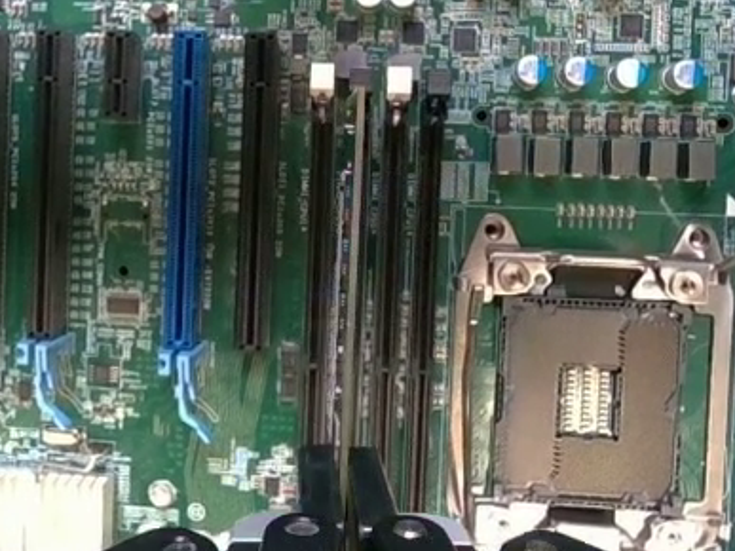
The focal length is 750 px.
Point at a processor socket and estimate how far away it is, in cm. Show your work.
Pixel: (595, 379)
Edge pixels: (490, 395), (729, 406)
Size in pixels = sqrt((729 - 490)^2 + (406 - 395)^2) = 239 px
Real size ≈ 6.6 cm
Distance from the camera = focal length * real size / size in pixels = 750 * 6.6 / 239 = 20.7 cm
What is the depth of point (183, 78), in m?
0.21
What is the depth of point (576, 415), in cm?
21.1
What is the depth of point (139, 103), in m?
0.22
